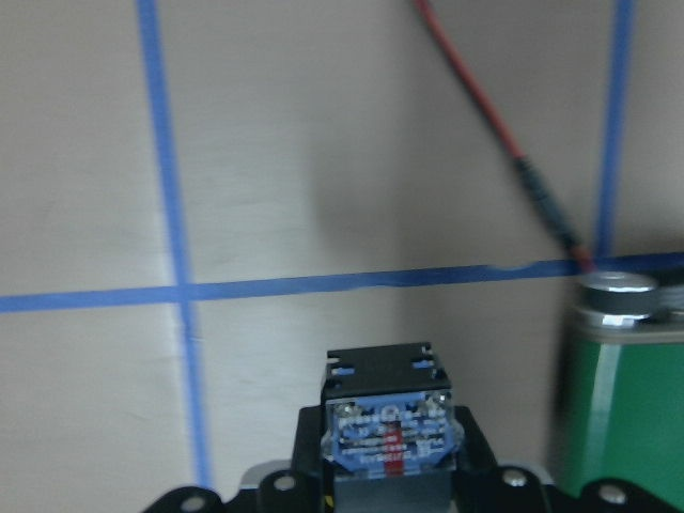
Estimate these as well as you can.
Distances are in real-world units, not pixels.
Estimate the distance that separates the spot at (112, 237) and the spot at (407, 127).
Looks like 173 mm.
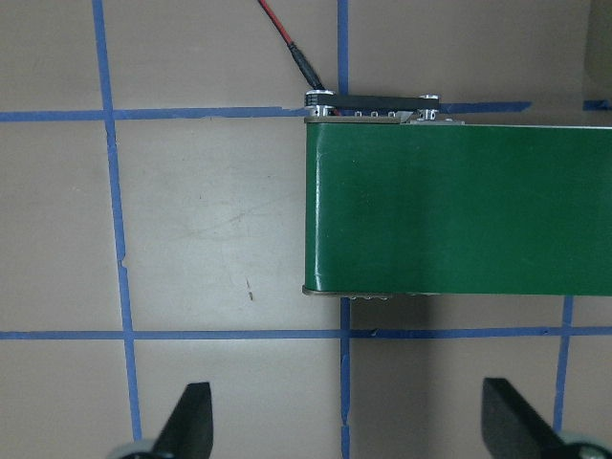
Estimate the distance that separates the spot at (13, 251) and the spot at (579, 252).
Looks like 566 mm.
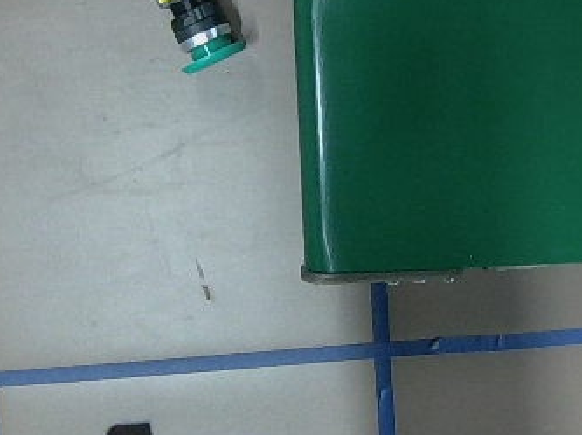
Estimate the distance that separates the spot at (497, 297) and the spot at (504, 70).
Looks like 158 mm.
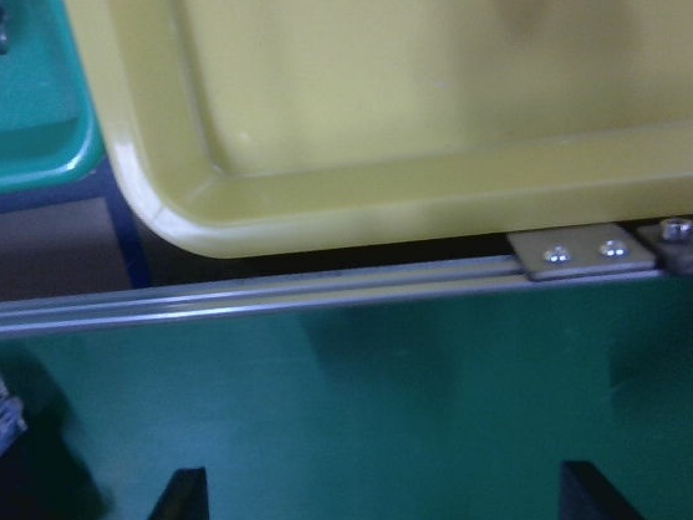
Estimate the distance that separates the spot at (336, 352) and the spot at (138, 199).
Looks like 88 mm.
